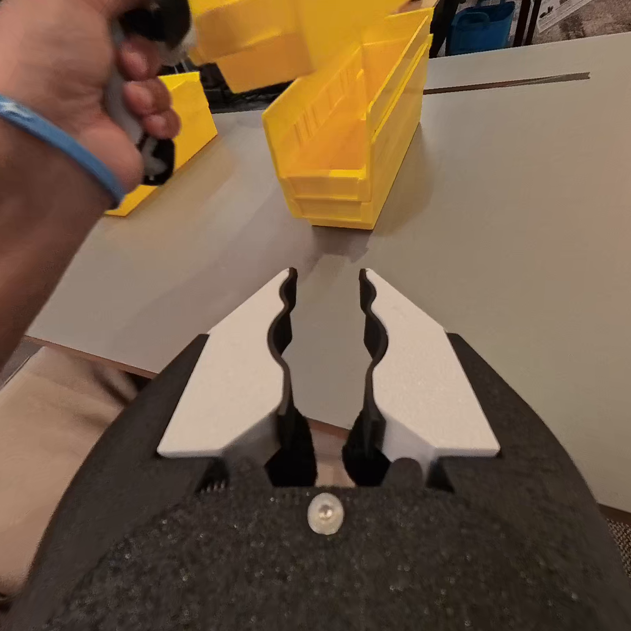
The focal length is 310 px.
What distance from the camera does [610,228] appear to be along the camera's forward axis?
0.26m

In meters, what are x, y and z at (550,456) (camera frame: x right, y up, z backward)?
(0.048, -0.028, -0.060)

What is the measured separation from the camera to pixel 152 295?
365 mm

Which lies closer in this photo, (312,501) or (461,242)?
(312,501)

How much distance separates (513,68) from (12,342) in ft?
2.42

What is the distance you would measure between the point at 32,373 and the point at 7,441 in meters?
0.09

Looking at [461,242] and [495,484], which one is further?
[461,242]

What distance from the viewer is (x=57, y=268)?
16.5 centimetres

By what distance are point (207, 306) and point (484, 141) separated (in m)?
0.41

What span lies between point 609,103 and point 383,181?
349 millimetres

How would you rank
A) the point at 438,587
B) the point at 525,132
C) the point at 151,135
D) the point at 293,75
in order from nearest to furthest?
the point at 438,587, the point at 151,135, the point at 293,75, the point at 525,132

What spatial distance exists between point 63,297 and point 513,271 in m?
0.52

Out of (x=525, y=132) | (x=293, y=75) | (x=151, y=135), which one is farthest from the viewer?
(x=525, y=132)

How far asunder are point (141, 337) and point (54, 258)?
18.3cm

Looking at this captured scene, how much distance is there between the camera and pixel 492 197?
324mm

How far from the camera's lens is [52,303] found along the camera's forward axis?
40.3 cm

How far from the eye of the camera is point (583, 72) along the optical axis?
0.43 meters

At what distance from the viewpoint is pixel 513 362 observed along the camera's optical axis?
0.724 feet

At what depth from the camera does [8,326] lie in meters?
0.15

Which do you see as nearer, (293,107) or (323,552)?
(323,552)

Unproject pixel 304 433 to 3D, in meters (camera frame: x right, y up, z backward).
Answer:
(-0.008, -0.094, -0.252)

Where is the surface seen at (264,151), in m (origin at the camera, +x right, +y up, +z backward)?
(-0.086, 0.282, -0.518)

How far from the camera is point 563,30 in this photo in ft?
6.39
